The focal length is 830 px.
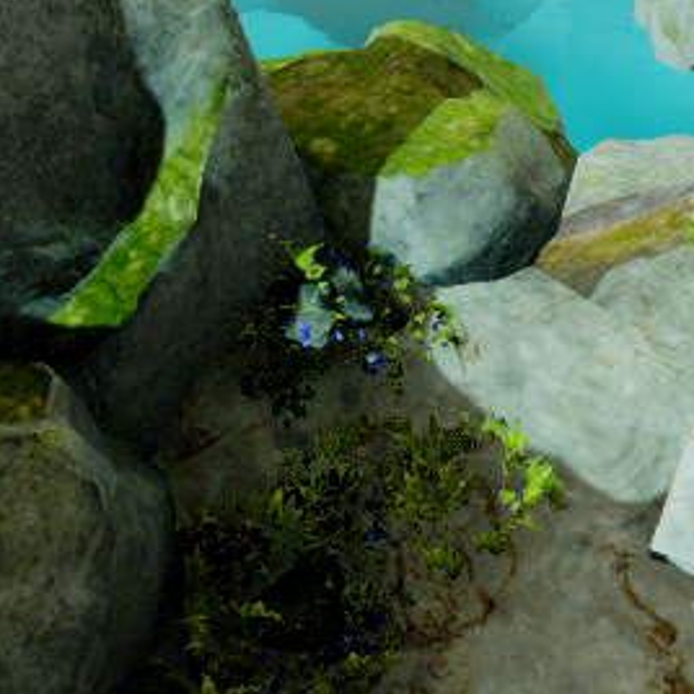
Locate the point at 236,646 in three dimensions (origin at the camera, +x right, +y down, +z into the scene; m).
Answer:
(-0.63, 1.88, 6.12)

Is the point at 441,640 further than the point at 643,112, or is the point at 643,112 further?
the point at 643,112

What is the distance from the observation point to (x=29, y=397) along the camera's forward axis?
4.95 metres

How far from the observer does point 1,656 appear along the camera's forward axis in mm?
4023

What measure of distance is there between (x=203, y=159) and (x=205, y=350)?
1.50 metres

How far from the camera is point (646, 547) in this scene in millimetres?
6368

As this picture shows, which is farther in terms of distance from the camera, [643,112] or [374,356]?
[643,112]

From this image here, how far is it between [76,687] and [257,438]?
2.60 m

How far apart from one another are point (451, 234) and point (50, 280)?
3.24 m

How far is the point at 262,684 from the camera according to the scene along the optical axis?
5979 mm

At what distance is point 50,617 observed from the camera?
4.23 m

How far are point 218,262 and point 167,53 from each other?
5.08 ft

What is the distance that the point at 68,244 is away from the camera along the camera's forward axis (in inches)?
232

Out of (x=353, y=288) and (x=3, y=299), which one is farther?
(x=353, y=288)

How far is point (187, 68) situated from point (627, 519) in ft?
15.6

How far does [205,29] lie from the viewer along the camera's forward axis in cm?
592

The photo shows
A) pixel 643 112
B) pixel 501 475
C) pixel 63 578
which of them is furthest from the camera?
pixel 643 112

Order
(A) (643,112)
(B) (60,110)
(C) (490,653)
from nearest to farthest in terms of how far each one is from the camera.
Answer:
(B) (60,110) < (C) (490,653) < (A) (643,112)

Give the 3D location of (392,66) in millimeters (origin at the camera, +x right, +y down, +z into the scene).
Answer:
(464, -2958, 8469)

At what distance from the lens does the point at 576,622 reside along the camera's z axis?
19.9ft

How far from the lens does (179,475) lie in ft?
21.6

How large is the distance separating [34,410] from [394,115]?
14.6 ft

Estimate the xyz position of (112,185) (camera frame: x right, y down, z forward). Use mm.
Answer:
(-1551, -1153, 6053)
